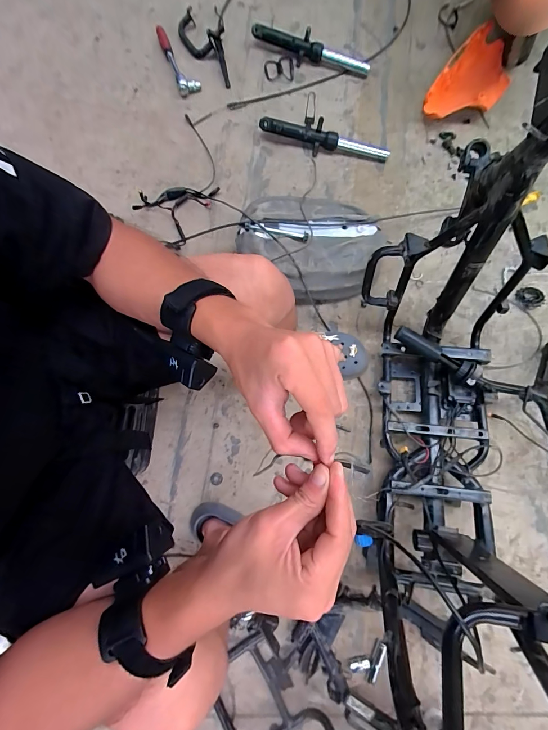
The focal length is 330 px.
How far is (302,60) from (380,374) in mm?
829

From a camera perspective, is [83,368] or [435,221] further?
[435,221]

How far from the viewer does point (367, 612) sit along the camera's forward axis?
0.675 meters

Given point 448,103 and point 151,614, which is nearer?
point 151,614

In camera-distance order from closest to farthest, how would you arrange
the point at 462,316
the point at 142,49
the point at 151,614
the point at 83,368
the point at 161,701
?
the point at 151,614, the point at 161,701, the point at 83,368, the point at 462,316, the point at 142,49

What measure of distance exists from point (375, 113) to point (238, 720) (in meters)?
1.428

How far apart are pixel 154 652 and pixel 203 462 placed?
52.9cm

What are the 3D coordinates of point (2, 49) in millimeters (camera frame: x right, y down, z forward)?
(-758, -881, 925)

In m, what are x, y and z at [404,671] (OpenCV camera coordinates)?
(0.180, 0.423, 0.457)

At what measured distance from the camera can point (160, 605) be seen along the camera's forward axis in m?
0.245

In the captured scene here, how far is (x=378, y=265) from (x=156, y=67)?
0.809 m

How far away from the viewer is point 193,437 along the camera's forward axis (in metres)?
0.767

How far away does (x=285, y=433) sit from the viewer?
241 millimetres

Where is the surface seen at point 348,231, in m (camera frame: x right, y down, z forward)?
(0.177, -0.316, 0.785)

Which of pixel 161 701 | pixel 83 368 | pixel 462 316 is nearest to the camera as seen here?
pixel 161 701

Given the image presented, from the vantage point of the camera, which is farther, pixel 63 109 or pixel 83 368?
pixel 63 109

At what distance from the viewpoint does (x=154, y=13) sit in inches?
36.57

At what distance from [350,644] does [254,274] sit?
0.775m

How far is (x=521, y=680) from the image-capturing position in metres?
0.670

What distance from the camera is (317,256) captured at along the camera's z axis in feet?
2.475

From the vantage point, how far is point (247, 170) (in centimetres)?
84.8

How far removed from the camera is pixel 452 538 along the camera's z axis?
23.14 inches

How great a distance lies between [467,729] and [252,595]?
2.693 feet
